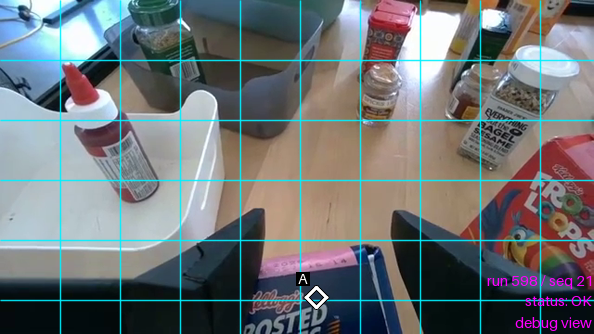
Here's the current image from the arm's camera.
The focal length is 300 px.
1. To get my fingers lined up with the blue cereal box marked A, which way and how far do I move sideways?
5 mm to the left
